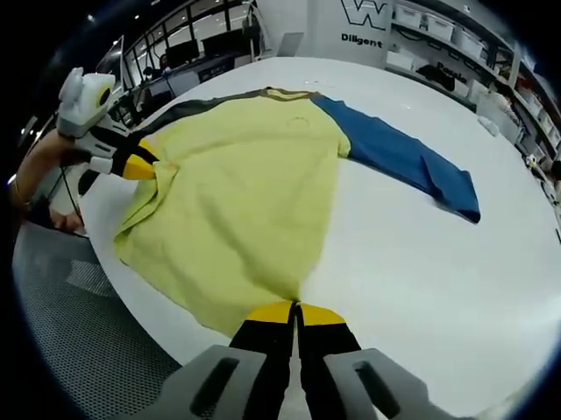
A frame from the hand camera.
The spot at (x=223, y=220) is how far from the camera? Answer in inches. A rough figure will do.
From the viewpoint of this photo, the spot at (x=223, y=220) is 6 in away.
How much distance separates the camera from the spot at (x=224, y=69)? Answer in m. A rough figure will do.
Measured from the camera, the spot at (x=224, y=69) is 1.57 m away.
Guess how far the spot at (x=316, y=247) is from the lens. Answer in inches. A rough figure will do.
The estimated depth of the spot at (x=316, y=247) from the camera is 6 in.
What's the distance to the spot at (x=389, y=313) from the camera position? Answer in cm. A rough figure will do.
Along the camera's viewing axis, the spot at (x=389, y=313) is 11 cm out.
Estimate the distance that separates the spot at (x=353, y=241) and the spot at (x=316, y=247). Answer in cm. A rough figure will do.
Going straight from the spot at (x=353, y=241) to the spot at (x=316, y=247) covers 3 cm.
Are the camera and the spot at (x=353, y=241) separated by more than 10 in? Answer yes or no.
No
